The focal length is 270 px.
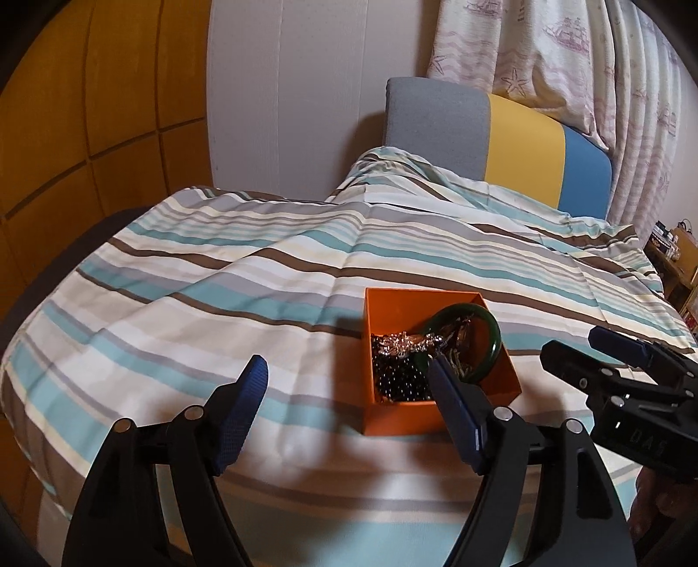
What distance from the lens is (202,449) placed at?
0.061 m

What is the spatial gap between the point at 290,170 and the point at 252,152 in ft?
0.776

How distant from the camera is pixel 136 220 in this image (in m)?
0.374

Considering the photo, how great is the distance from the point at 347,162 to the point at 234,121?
64.8 centimetres

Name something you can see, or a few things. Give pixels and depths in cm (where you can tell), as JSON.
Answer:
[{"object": "silvery chain", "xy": [402, 343]}, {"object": "green bangle", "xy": [492, 331]}, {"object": "bed", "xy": [218, 271]}, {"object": "orange box", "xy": [501, 379], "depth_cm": 15.8}]

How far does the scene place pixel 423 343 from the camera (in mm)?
200

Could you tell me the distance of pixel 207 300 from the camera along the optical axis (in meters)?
0.256

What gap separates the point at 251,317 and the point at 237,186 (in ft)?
4.487

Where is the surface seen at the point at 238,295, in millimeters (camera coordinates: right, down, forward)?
(-116, 4, 267)

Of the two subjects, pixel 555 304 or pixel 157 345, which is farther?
pixel 555 304

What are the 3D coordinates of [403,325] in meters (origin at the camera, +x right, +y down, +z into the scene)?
(0.047, 0.029, 0.230)

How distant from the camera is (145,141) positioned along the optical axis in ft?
2.371

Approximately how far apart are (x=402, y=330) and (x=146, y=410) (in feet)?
0.769

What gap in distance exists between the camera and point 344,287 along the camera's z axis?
0.287 meters

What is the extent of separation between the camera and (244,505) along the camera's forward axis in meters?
0.122

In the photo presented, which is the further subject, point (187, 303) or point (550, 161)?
point (550, 161)

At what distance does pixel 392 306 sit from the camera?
0.219 metres

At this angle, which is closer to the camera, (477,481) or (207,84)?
(477,481)
